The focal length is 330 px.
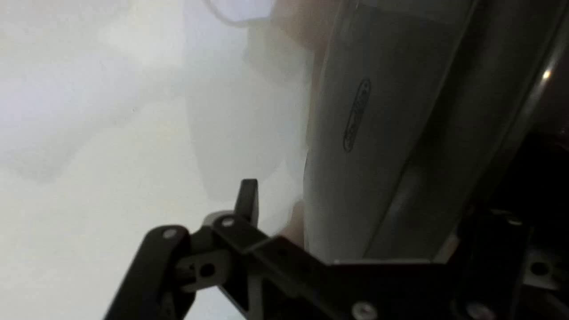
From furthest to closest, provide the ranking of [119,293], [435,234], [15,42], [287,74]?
1. [287,74]
2. [15,42]
3. [435,234]
4. [119,293]

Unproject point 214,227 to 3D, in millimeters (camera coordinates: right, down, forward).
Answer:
(-25, 23, 112)

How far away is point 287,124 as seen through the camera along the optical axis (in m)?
0.516

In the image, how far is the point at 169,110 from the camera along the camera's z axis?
39.9 cm

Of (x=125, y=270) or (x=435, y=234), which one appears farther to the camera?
(x=125, y=270)

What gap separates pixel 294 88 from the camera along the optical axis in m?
0.497

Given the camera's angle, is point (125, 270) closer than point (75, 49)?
No

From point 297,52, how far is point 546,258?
0.416 m

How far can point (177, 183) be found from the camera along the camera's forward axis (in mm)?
441

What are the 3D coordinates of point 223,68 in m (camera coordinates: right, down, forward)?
(-0.081, -0.120, 0.420)

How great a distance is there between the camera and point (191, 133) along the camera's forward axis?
42.7 centimetres

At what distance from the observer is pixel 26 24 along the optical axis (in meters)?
0.294

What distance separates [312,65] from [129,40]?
0.257m

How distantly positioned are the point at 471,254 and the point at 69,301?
460 millimetres

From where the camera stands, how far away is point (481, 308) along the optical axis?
0.070 metres

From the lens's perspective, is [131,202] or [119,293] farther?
[131,202]

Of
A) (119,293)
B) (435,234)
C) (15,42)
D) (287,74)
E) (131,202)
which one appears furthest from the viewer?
(287,74)

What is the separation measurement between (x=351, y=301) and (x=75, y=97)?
36.3 centimetres

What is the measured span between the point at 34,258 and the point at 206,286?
0.358m

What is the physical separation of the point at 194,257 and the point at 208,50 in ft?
1.125

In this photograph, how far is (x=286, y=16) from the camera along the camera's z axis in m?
0.444

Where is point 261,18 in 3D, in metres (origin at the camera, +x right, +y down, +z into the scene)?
(-0.033, -0.185, 0.422)

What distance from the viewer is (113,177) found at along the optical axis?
15.16 inches
